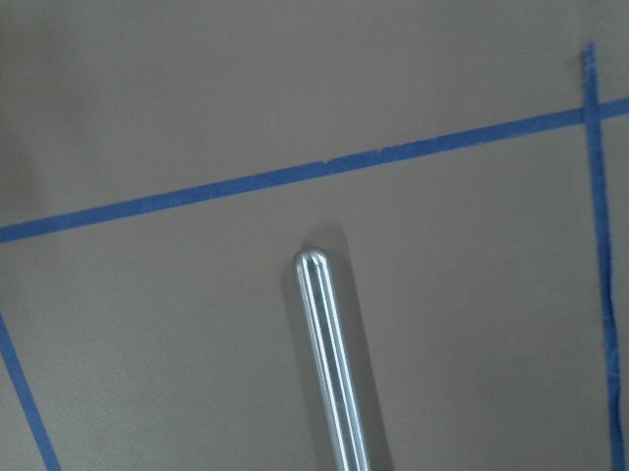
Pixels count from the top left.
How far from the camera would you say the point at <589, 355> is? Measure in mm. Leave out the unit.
314
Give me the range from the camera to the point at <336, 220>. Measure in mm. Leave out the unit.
291
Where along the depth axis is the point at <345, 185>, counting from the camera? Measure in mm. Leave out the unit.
286
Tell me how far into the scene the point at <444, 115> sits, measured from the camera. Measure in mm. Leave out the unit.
278
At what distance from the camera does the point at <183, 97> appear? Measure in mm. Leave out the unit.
273
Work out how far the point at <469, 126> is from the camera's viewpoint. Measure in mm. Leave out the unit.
280
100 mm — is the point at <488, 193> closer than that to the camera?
no
